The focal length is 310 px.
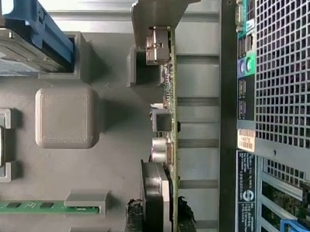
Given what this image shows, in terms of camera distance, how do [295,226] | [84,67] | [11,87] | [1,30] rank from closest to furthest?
[1,30] < [295,226] < [84,67] < [11,87]

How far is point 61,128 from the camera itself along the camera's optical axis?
14.3 centimetres

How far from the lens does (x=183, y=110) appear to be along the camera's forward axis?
294 millimetres

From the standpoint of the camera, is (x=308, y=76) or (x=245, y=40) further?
(x=245, y=40)

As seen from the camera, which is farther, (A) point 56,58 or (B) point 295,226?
(A) point 56,58

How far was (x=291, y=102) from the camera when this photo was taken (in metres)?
0.190

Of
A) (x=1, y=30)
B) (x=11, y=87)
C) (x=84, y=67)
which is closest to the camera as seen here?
(x=1, y=30)

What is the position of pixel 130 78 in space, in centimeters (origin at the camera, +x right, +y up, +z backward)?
(-1.9, 2.9, -24.3)

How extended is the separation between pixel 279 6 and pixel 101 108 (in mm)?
166

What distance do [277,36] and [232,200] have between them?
0.497 ft

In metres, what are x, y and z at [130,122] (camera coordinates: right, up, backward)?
(-0.023, -0.006, -0.287)

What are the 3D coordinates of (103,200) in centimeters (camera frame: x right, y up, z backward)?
(-4.5, -7.4, -26.2)

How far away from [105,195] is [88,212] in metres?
0.024

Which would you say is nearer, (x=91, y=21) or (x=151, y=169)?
(x=151, y=169)

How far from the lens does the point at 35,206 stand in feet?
0.865

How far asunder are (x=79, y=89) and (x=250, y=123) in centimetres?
15.6

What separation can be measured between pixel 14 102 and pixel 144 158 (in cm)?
13.1

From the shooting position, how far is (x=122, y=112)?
0.937ft

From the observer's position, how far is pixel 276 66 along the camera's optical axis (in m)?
0.208

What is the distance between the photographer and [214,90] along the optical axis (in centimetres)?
29.5

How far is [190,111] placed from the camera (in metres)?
0.294

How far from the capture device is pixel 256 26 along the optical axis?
0.238 m

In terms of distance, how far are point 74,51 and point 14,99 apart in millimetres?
82
